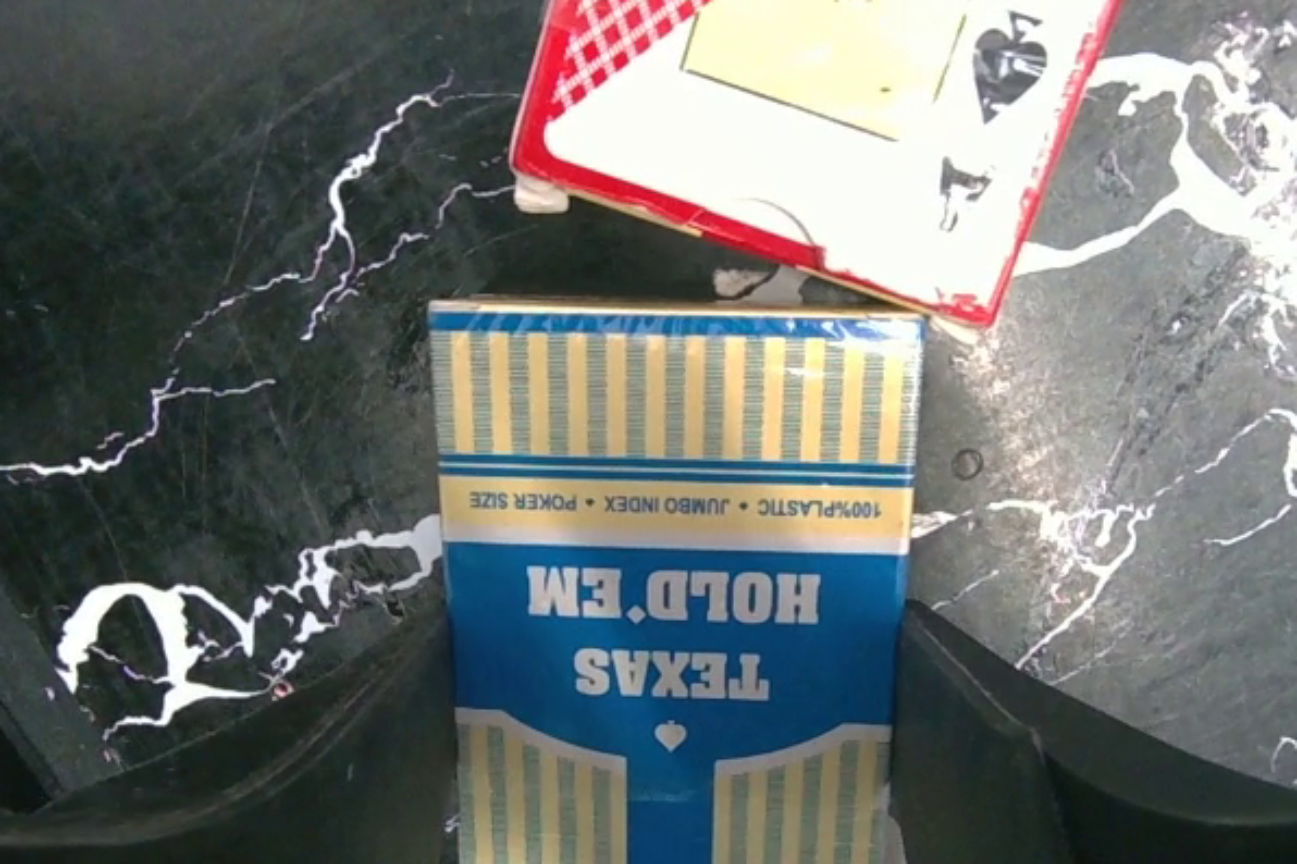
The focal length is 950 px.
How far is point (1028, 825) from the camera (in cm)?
8.2
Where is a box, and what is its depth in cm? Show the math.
Location: (677, 442)
Opposite edges: (448, 595), (899, 613)
Size in pixels = sqrt((899 - 448)**2 + (613 - 595)**2) = 451 px
Physical size ~ 6.3 cm
Depth = focal length * physical size / size in pixels = 950 * 6.3 / 451 = 13.3 cm
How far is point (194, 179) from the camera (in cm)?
14.3
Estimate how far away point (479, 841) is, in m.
0.141
